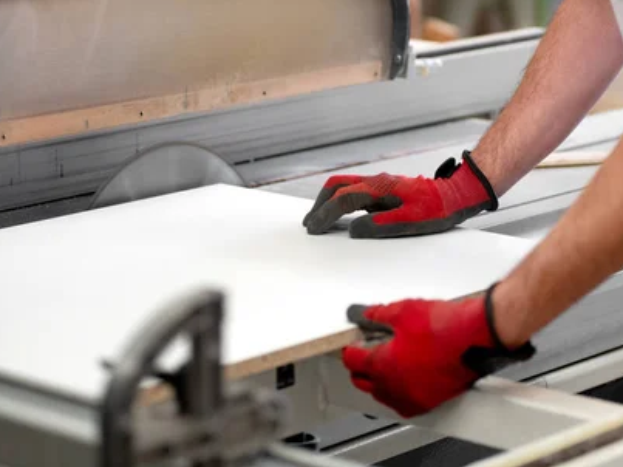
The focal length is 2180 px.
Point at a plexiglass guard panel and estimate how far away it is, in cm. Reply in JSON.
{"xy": [177, 28], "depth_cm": 256.4}
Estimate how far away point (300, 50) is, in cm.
269.2
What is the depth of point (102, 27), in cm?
249.0
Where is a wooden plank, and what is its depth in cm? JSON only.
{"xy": [177, 104], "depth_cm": 258.5}
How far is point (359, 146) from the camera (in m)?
2.917
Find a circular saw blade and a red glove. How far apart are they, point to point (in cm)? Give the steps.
Circular saw blade: pixel (166, 173), depth ≈ 255.7 cm
Red glove: pixel (404, 201), depth ≈ 232.5 cm
Difference across the image ≈ 27.5 cm
Depth difference = 255.7 - 232.5 = 23.2 cm
Total distance = √(difference across the image² + depth difference²) = √(27.5² + 23.2²) = 36.0 cm
